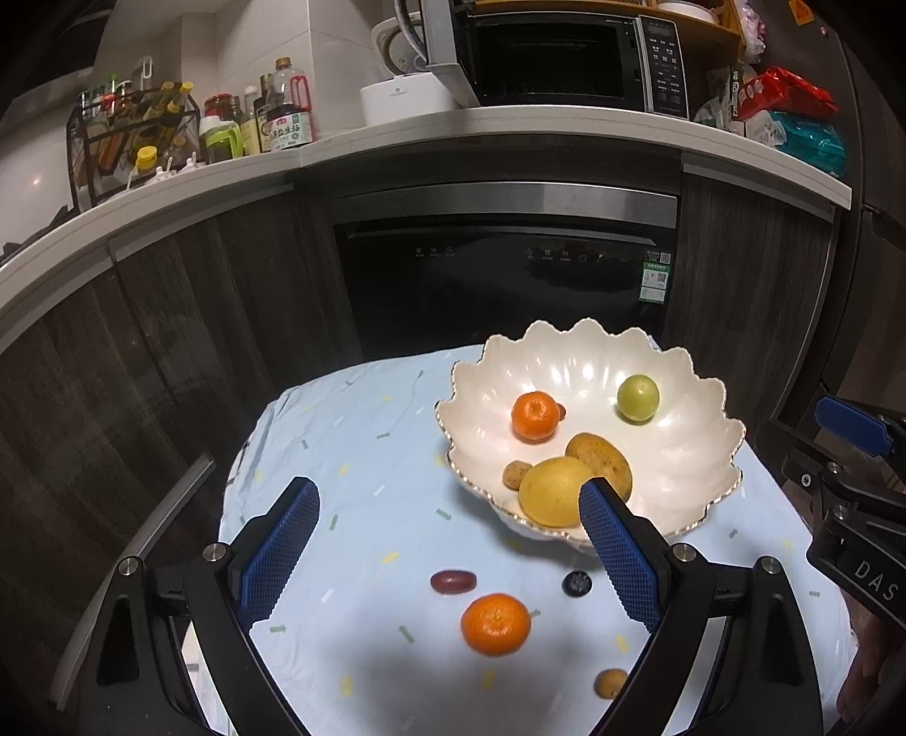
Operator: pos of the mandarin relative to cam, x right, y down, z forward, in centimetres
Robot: (8.0, 3.0, 31.7)
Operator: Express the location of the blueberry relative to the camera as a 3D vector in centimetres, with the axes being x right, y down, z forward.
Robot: (9.3, 14.4, 21.0)
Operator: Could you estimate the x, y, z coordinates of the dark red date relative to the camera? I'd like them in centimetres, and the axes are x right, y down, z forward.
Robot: (0.3, 14.3, 22.3)
